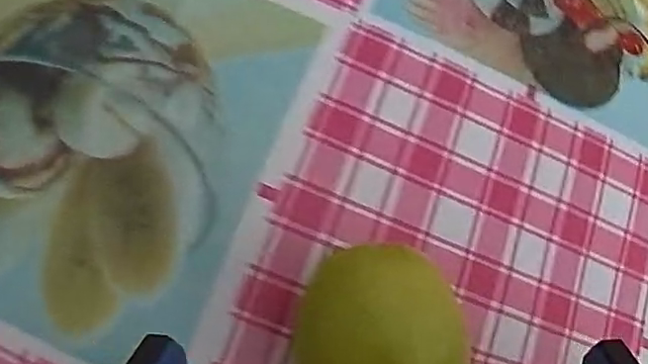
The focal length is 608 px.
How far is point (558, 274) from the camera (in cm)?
17.4
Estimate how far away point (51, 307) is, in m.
0.129
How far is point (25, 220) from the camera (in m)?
0.134
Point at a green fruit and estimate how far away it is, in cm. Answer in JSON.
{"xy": [381, 355], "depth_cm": 11.7}
